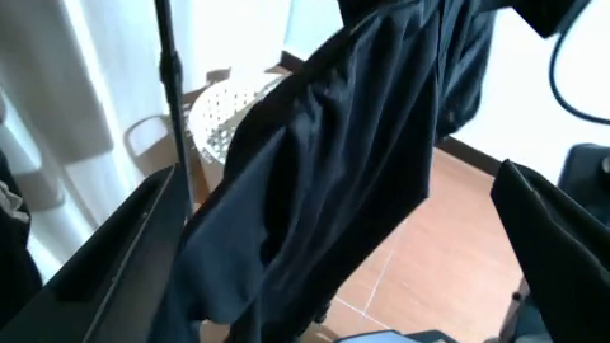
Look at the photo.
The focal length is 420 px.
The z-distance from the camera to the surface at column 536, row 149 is 1.58 m.
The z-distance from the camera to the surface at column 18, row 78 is 0.80 m.
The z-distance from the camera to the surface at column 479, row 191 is 1.66 m.
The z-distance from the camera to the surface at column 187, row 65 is 1.22 m.
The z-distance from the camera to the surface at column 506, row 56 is 1.41 m.
